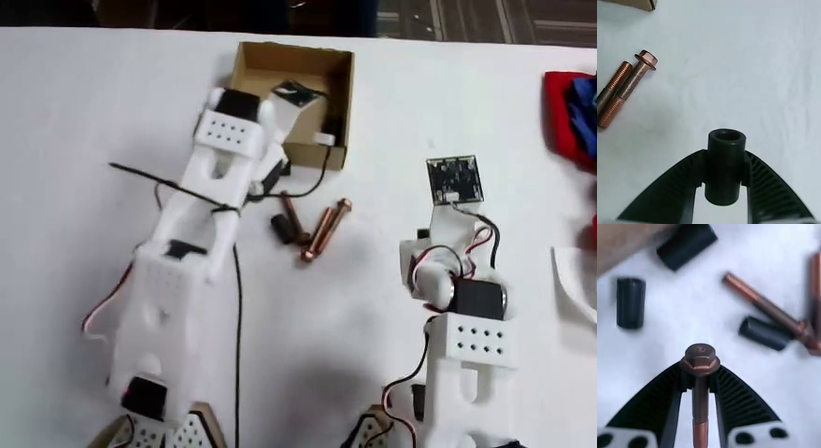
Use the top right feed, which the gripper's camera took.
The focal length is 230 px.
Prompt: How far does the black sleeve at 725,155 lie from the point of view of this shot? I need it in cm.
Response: Approx. 12.2 cm

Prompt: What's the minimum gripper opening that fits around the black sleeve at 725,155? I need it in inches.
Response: Approx. 0.9 in

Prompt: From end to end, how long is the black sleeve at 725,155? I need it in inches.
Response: Approx. 1.7 in

